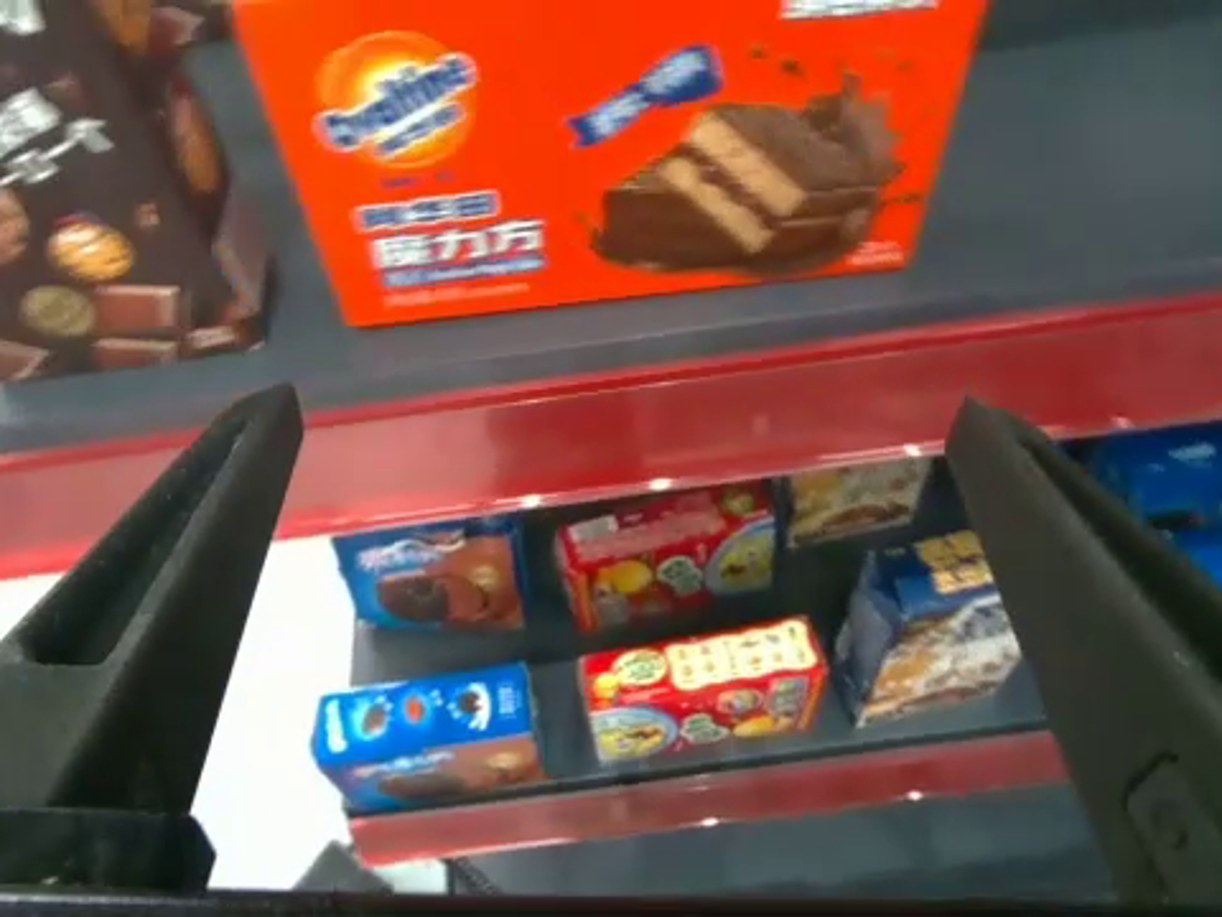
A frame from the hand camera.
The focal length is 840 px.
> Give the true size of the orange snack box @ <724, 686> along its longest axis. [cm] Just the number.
12
